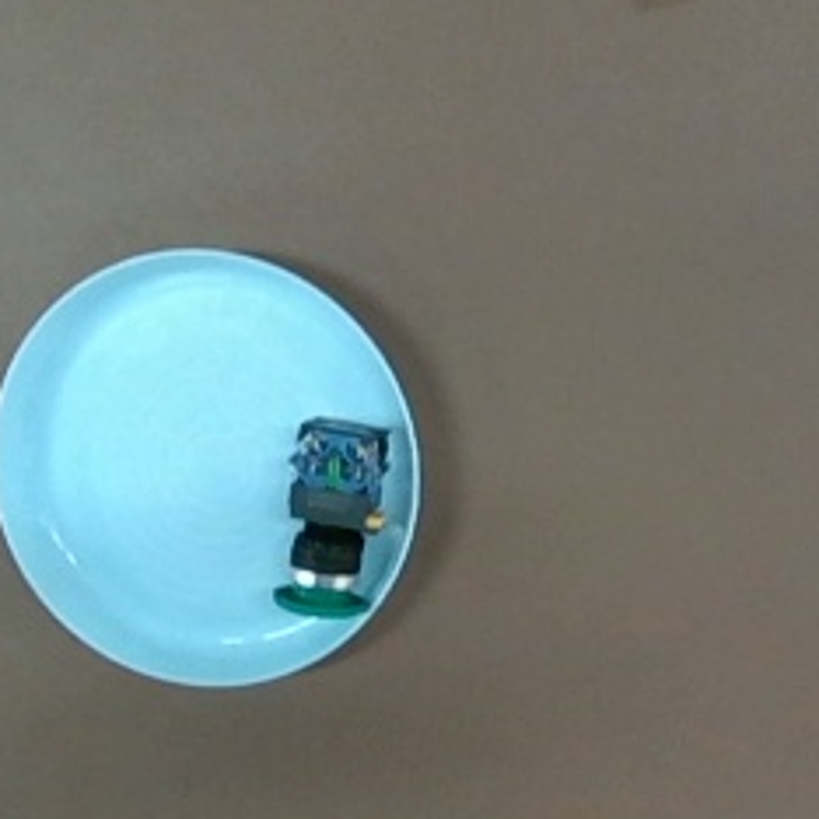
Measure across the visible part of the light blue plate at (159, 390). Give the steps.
True size ≈ 18.1 cm
Opposite edges: (56, 616), (351, 322)
Size in the image = √((351 - 56)² + (616 - 322)²) = 416 px
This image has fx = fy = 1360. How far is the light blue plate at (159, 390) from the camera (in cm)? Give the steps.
Distance from the camera = focal length · true size / size in the image = 1360 · 18.1 / 416 = 59.2 cm
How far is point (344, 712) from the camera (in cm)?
59.0
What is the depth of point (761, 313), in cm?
55.0
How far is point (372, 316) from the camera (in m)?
0.57
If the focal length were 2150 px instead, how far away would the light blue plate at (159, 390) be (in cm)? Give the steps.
Distance from the camera = focal length · true size / size in the image = 2150 · 18.1 / 416 = 93.5 cm
